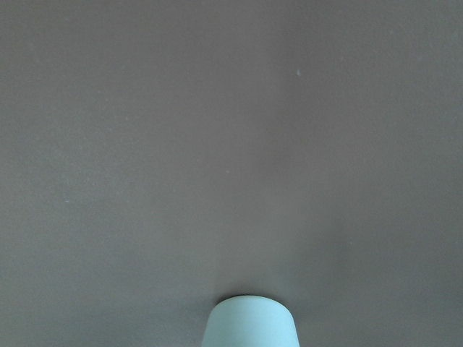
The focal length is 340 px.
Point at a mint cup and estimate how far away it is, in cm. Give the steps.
Position in the image: (244, 321)
Opposite edges: (207, 321), (293, 321)
Apparent span = 293 - 207 = 86 px
Real span ≈ 5.5 cm
Distance = focal length × real span / apparent span = 340 × 5.5 / 86 = 21.7 cm
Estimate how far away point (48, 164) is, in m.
0.16
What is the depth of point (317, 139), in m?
0.14
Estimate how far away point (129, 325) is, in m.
0.25
